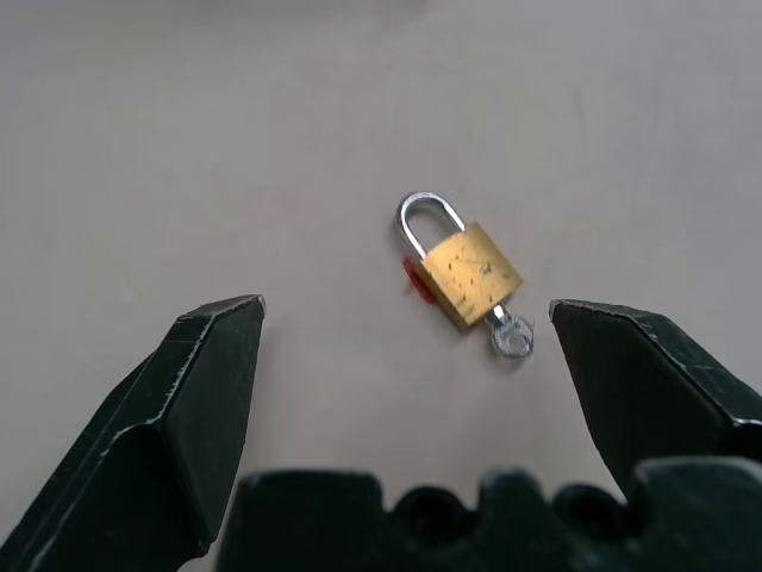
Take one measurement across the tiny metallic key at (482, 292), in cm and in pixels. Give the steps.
Physical span ≈ 5.6 cm
Edges: (406, 197), (530, 352)
Span in the image = √((530 − 406)² + (352 − 197)²) = 198 px
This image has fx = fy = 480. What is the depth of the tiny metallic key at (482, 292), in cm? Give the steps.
Distance = focal length × physical span ÷ span in the image = 480 × 5.6 ÷ 198 = 13.6 cm
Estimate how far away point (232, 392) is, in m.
0.079
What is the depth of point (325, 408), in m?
0.114
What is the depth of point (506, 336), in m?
0.130
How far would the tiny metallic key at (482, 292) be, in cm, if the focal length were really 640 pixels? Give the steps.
Distance = focal length × physical span ÷ span in the image = 640 × 5.6 ÷ 198 = 18.1 cm
